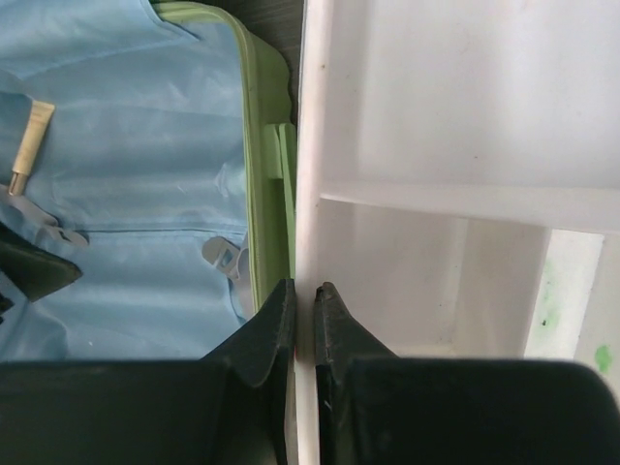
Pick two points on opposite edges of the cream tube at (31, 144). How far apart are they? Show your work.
Actual size ≈ 12.4 cm
Edges: (16, 194), (44, 103)
Size in the image = √((44 − 16)² + (194 − 103)²) = 95 px
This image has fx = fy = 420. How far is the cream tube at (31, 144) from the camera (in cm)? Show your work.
Depth = focal length × actual size / size in the image = 420 × 12.4 / 95 = 54.8 cm
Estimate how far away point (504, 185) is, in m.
0.198
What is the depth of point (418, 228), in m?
0.206
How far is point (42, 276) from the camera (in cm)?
34.1
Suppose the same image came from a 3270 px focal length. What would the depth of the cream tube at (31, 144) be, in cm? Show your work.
Depth = focal length × actual size / size in the image = 3270 × 12.4 / 95 = 426.8 cm
